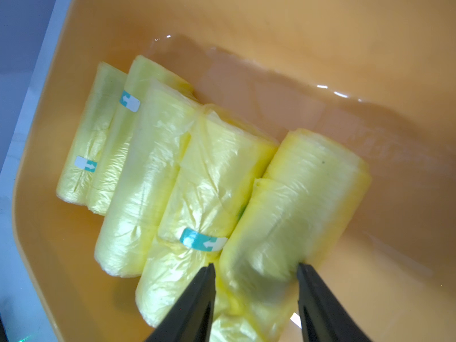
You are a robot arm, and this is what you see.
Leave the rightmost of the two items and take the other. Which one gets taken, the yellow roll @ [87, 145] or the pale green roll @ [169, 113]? the yellow roll
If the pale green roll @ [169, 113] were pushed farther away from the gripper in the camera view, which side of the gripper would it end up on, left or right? left
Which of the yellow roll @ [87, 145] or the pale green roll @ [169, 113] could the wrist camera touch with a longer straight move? the yellow roll
